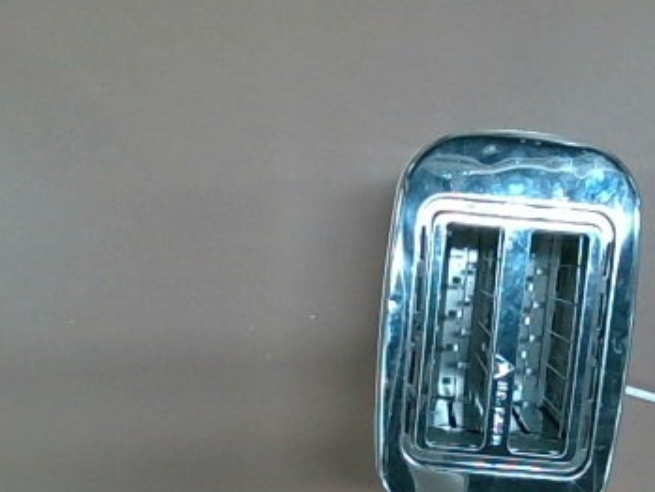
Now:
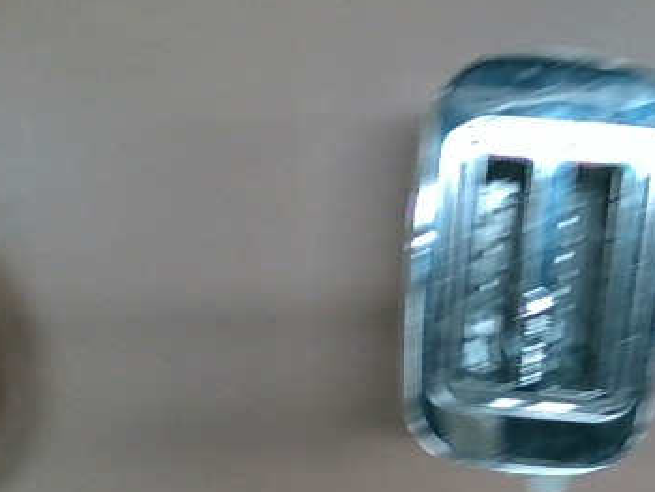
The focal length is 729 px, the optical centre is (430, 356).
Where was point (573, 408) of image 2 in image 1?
[537, 467]
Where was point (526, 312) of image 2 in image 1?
[497, 373]
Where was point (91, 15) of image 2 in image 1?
[70, 85]
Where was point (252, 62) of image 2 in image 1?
[227, 132]
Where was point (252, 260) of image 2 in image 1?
[224, 320]
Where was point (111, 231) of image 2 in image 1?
[84, 292]
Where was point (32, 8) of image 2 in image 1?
[13, 77]
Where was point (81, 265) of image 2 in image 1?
[52, 325]
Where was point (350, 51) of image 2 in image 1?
[322, 122]
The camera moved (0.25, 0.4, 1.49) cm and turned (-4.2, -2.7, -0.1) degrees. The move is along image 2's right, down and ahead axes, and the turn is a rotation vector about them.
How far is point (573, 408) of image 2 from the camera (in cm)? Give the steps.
In image 1: (537, 467)
Lens distortion: small
Corrected for the turn = (537, 467) rotated by (4.2, 2.7, 0.1) degrees = (571, 414)
Parallax in y = 414 - 408 = 6 px, too small to triangulate
Depth by eye ≈ 44.7 cm
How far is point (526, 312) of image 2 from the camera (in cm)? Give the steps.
In image 1: (497, 373)
Lens distortion: small
Corrected for the turn = (497, 373) rotated by (4.2, 2.7, 0.1) degrees = (532, 320)
Parallax in y = 320 - 312 = 8 px, too small to triangulate
Depth by eye ≈ 44.2 cm
